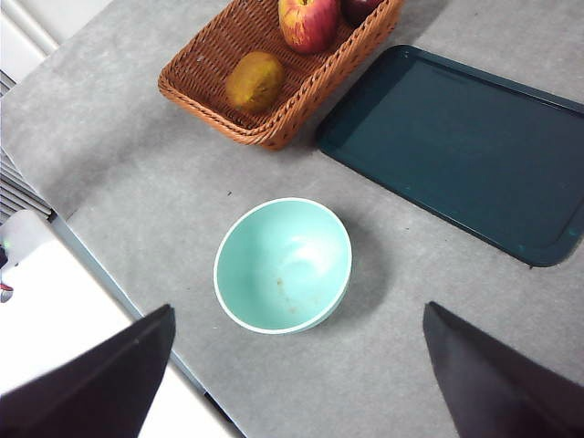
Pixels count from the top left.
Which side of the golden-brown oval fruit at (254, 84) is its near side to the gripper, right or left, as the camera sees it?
Right.
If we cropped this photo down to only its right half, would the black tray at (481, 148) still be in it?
Yes.
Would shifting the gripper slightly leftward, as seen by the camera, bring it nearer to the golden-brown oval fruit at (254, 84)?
Yes.
